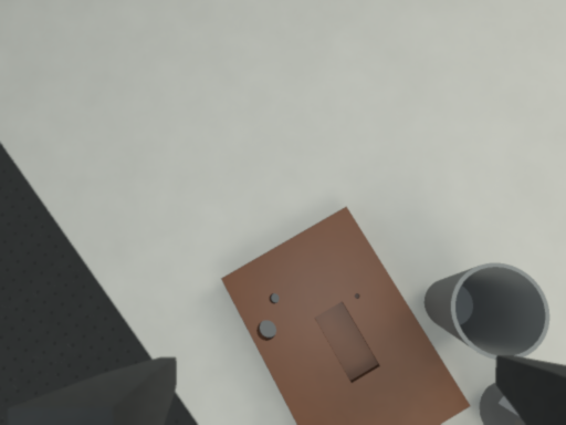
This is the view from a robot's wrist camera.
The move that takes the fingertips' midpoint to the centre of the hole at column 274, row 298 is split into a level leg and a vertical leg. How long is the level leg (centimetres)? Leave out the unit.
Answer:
4.4
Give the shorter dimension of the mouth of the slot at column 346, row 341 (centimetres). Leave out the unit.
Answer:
3.0
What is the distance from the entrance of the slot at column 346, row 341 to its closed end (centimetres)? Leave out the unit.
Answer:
1.0
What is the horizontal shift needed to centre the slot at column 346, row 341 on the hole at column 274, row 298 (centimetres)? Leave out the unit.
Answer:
7.8
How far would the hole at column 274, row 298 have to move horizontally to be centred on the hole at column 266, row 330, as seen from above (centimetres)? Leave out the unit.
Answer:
3.0
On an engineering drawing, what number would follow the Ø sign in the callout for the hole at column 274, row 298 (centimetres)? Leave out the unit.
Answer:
1.0
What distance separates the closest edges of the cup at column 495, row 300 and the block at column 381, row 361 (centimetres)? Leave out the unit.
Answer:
1.3
